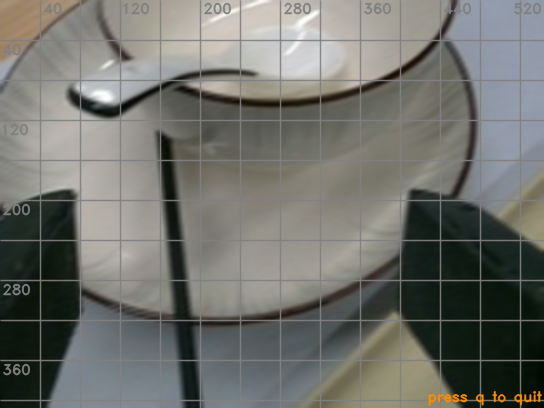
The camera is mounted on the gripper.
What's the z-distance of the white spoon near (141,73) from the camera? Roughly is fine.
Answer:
14 centimeters
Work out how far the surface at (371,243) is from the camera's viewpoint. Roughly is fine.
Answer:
20 centimeters
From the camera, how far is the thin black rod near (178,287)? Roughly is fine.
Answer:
16 centimeters
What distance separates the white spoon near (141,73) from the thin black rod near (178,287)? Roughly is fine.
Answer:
6 centimeters
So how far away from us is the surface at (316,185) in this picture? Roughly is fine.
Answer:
22 centimeters
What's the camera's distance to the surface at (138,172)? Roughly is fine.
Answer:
22 centimeters
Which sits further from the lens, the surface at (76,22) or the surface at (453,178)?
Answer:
the surface at (76,22)
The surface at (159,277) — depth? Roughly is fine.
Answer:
19 centimeters
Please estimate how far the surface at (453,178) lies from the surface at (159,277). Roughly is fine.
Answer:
10 centimeters
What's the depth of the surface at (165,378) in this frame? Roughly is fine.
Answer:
19 centimeters
